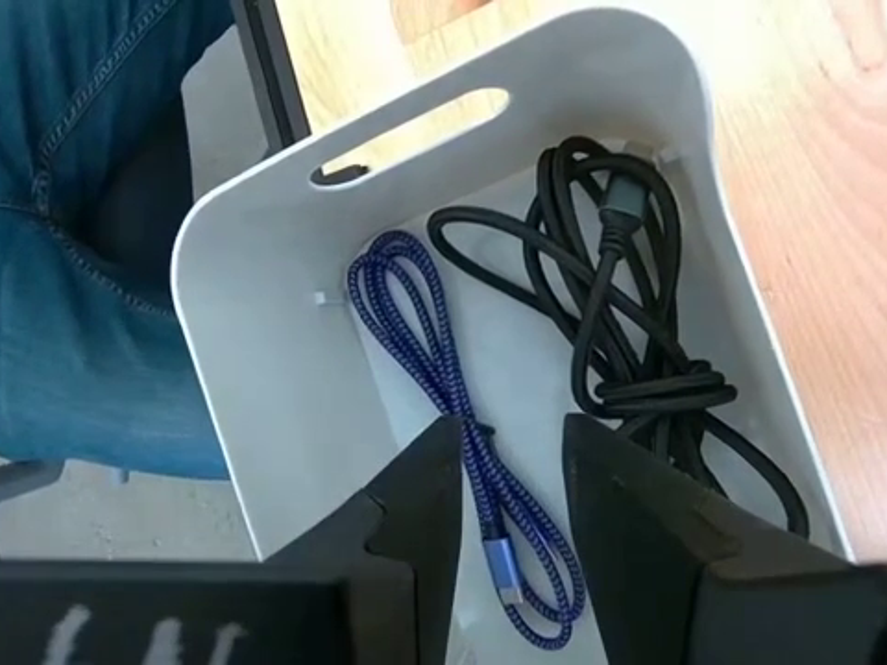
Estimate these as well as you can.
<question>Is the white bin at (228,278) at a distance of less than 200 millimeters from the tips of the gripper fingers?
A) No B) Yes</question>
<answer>B</answer>
